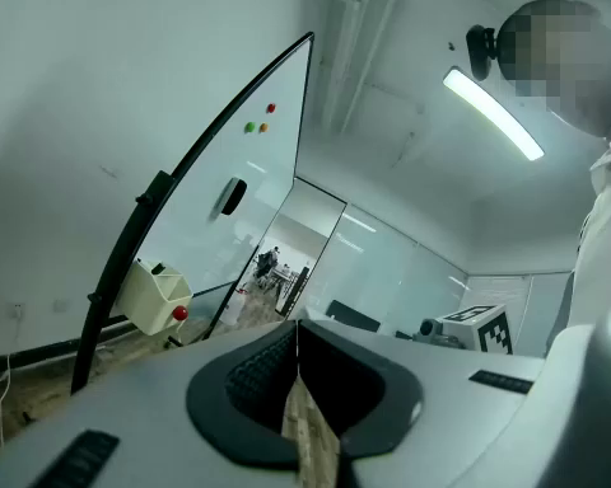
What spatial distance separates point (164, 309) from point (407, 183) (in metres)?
3.17

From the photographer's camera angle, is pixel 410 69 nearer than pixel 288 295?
Yes

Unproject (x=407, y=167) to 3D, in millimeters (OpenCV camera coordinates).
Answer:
(1631, -1187, 2716)

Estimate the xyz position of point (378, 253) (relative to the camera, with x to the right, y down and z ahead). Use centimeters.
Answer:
(99.4, 13.6, 254.7)

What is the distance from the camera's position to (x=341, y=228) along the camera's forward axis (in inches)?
102.96

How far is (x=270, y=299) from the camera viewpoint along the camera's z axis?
10.748 feet

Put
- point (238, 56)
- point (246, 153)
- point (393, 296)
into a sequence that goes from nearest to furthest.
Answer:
1. point (246, 153)
2. point (238, 56)
3. point (393, 296)

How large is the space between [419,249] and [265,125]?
107.46 inches

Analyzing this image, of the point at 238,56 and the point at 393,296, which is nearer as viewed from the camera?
the point at 238,56

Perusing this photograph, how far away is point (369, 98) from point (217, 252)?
2.58 m

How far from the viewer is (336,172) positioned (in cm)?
271.4

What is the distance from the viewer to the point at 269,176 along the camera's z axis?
81.1 centimetres

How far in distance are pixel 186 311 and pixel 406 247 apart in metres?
2.77

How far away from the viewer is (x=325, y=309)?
2.43 metres

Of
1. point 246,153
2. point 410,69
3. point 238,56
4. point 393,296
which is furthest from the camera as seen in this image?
point 393,296

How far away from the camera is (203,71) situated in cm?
67.4

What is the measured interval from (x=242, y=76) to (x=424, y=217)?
9.228 ft

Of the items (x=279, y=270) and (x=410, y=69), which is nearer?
(x=410, y=69)

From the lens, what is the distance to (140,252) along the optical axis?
0.29 meters

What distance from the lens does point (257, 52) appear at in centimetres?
88.9

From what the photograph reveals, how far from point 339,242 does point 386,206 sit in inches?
34.30

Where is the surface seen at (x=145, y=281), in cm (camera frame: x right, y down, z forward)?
(-29.2, 7.5, 28.6)

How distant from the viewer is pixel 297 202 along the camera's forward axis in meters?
2.81
